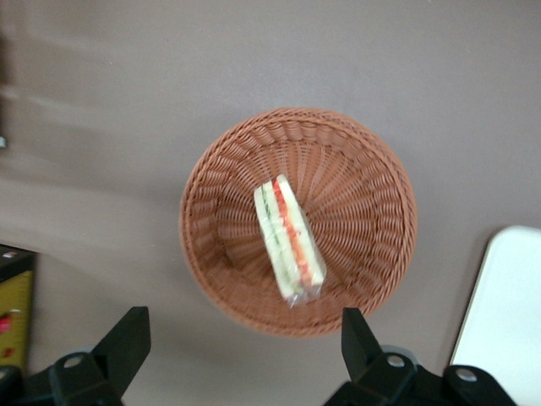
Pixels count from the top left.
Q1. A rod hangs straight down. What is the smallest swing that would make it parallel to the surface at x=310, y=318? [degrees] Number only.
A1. 36

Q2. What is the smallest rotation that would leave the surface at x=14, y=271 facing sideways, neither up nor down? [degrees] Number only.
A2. 2

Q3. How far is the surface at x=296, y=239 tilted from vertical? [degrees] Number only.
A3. 49

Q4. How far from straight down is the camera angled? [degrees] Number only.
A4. 10

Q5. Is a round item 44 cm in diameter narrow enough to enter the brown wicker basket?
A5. No.

